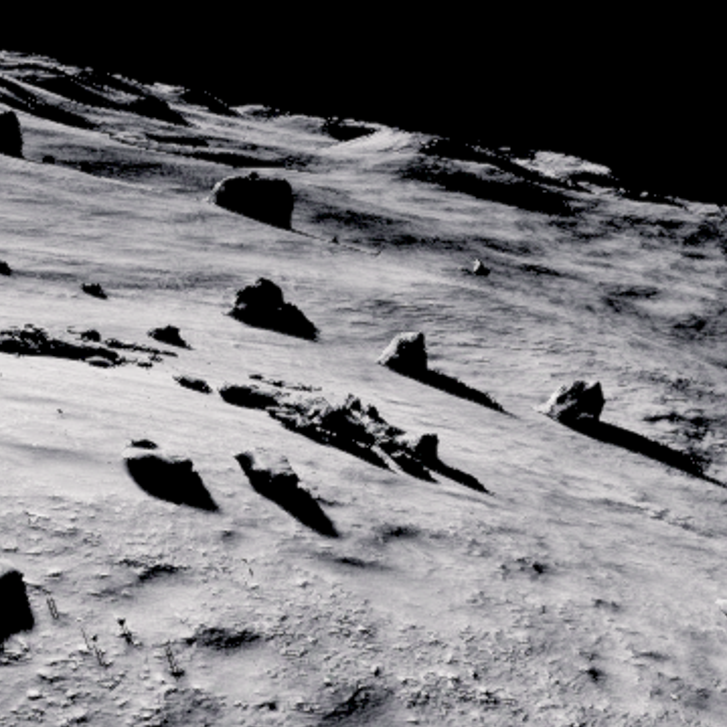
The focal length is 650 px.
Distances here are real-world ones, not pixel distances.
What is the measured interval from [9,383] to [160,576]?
22.3 feet

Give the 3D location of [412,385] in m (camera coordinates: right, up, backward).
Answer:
(2.21, -1.15, -30.53)

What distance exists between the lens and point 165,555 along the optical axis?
19.8 ft

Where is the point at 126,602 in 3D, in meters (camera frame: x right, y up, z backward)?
(-1.94, -1.96, -5.06)

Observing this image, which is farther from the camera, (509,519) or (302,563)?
(509,519)

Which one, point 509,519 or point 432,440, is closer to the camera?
point 509,519

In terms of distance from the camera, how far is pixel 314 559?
707 cm

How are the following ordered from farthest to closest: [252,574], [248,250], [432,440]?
[248,250], [432,440], [252,574]

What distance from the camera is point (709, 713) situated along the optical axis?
657cm

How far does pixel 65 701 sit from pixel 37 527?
2369 millimetres

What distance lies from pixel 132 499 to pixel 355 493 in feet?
13.2

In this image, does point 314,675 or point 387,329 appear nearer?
point 314,675

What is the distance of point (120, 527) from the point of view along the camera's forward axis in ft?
20.7

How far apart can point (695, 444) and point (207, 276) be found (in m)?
35.6

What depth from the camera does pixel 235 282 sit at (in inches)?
1990

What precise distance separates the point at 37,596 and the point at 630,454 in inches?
1075

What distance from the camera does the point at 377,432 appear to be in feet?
52.6

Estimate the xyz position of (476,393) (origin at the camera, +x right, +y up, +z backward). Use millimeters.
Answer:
(5545, -1621, -32363)

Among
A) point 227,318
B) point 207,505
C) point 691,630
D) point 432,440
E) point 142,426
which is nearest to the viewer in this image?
point 207,505

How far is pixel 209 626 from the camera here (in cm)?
510

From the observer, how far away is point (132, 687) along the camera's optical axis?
413cm

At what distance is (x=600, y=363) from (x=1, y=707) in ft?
153

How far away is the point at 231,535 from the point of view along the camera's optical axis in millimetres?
6995
